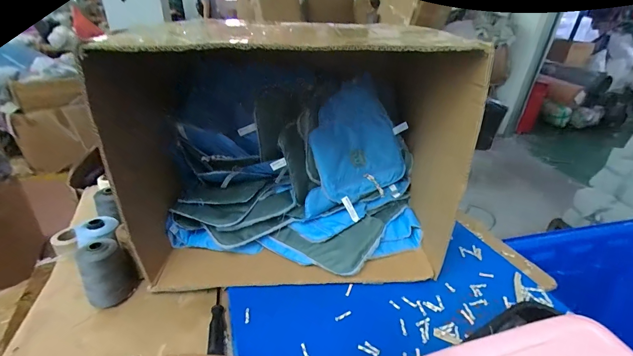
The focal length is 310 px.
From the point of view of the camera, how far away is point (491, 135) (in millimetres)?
2435

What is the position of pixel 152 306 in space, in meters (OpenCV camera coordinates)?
(-0.292, 0.229, 0.557)

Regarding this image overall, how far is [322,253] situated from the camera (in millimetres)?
611

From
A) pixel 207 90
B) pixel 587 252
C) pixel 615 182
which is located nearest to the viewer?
pixel 207 90

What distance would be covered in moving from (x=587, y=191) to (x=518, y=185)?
30.7 cm

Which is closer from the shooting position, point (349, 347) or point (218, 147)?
point (349, 347)

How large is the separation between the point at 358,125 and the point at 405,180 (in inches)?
6.92

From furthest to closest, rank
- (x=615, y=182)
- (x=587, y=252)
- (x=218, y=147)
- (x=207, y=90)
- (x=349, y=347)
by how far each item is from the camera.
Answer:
(x=615, y=182) → (x=587, y=252) → (x=218, y=147) → (x=207, y=90) → (x=349, y=347)

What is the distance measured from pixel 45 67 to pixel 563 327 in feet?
8.23

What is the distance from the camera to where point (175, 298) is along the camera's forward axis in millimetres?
571

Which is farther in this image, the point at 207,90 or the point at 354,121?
the point at 354,121

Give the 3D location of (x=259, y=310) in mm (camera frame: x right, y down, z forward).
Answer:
(-96, 225, 531)

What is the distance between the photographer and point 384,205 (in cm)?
72.3

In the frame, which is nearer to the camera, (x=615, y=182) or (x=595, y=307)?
(x=595, y=307)

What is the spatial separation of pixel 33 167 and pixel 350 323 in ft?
7.75

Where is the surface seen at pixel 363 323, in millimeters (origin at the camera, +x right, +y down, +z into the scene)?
(78, 244, 525)

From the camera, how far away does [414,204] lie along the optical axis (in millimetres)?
709

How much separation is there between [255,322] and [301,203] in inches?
9.50

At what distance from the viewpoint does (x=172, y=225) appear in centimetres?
62.9

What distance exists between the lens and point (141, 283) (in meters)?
0.58

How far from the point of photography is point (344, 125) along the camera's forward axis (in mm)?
719

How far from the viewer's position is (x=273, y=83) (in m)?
0.66

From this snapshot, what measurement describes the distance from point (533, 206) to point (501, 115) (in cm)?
86.6
